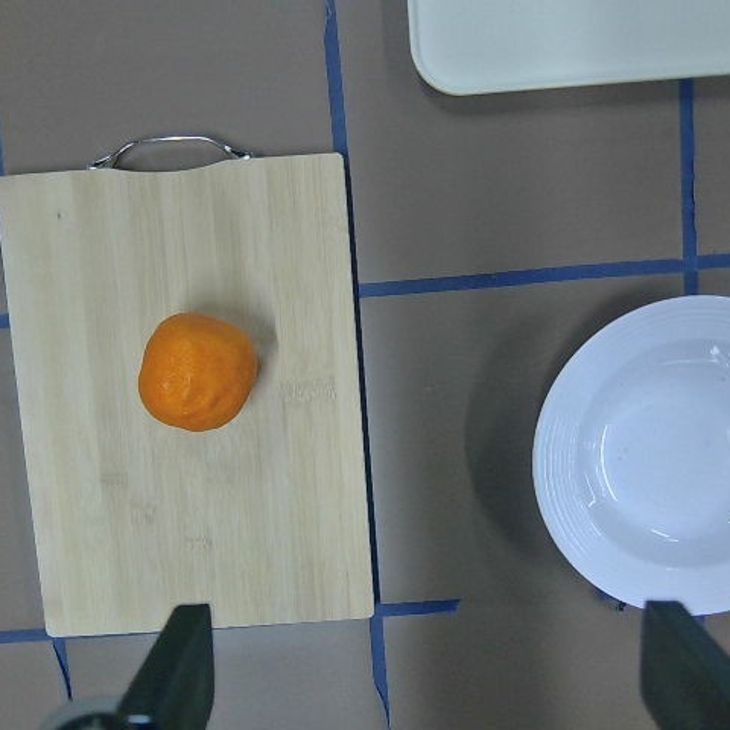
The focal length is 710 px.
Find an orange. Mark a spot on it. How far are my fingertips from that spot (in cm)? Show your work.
Where the fingertips would meet: at (420, 620), depth ≈ 16.0 cm
Orange: at (198, 373), depth ≈ 42.5 cm
Forward = object depth - fingertip depth = 42.5 - 16.0 = 26.5 cm
Right of the fingertips ≈ -11.3 cm
Down from the fingertips ≈ -5.4 cm
Total distance = √(forward² + right² + down²) = √(26.5² + (-11.3)² + (-5.4)²) = 29.3 cm
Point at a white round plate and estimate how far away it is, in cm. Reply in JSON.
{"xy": [691, 441], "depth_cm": 50.9}
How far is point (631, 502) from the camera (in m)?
0.511
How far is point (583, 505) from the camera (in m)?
0.493
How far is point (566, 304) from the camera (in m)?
0.504
